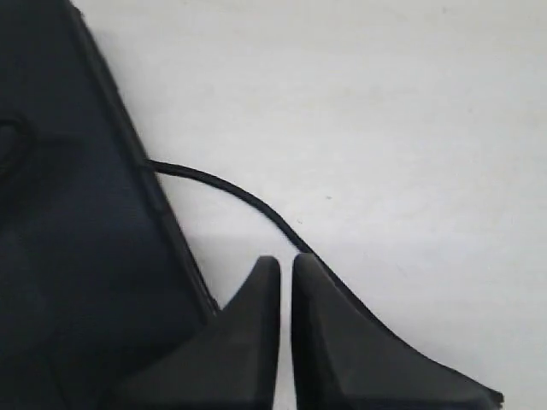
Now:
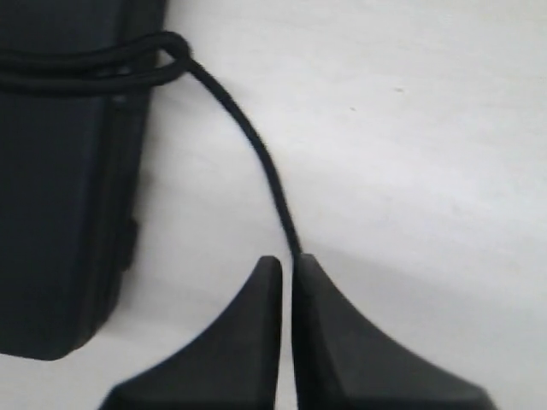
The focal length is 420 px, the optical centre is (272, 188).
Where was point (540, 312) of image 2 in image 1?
[491, 340]
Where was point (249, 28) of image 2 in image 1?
[195, 188]
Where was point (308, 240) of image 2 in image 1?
hidden
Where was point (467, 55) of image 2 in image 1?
[366, 162]
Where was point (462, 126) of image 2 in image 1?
[382, 215]
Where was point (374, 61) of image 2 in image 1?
[301, 185]
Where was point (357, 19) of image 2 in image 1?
[278, 158]
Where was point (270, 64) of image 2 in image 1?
[221, 211]
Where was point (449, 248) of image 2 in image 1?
[407, 313]
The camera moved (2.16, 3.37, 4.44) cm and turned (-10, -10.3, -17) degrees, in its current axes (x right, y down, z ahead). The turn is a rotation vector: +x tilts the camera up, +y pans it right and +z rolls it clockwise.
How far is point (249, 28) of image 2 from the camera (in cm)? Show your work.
Match in image 1: (195, 188)
Lens distortion: small
Corrected for the turn = (195, 188) rotated by (10, 10.3, 17) degrees = (284, 104)
Disparity in y = 104 - 28 = 76 px
Pixels from centre = 104 - 188 = -84 px
Depth = (focal length * move down - pixels from centre * move ahead) / disparity = (420 * 3.37 - (-84) * 4.44) / 76 = (1415.4 - (-372.96)) / 76 = 1788.36 / 76 = 23.5 cm
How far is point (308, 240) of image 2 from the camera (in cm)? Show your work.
Match in image 1: hidden, so can't triangulate
Depth ≈ 24.6 cm
